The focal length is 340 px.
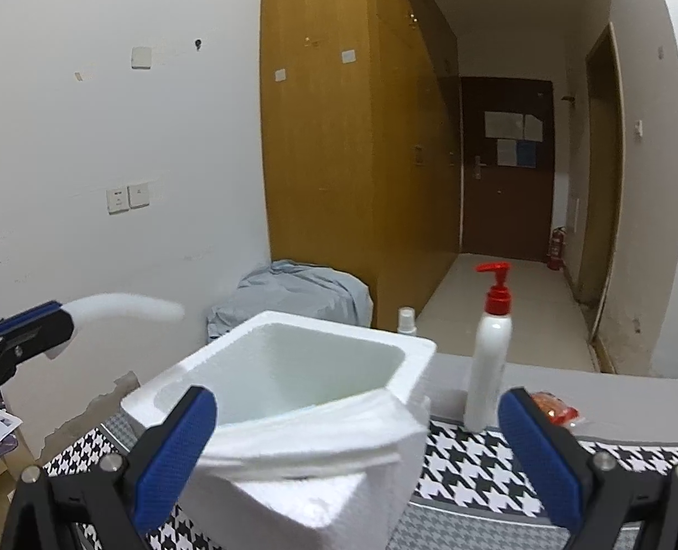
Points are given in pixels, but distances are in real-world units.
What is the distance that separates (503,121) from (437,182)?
4.970ft

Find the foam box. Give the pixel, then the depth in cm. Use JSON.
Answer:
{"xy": [414, 352], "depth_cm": 24.3}

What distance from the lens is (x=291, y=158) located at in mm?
1533

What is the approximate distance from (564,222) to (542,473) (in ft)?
12.821

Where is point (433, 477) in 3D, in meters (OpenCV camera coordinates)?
(0.096, 0.209, 0.297)

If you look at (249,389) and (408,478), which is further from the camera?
(249,389)

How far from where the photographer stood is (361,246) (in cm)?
150.6

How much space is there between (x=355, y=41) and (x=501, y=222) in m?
2.875

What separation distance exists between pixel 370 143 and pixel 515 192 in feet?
8.740

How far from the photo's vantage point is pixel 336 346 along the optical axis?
0.282m

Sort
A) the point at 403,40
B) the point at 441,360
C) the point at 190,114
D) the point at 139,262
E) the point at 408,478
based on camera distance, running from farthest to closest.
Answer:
1. the point at 403,40
2. the point at 190,114
3. the point at 139,262
4. the point at 441,360
5. the point at 408,478

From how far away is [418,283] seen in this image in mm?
2227

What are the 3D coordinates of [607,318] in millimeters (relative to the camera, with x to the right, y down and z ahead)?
(1578, 238, 1528)

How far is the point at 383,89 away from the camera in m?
1.371

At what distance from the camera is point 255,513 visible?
0.133 m

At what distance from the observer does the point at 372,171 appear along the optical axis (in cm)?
137.1

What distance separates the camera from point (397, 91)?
152.4 cm
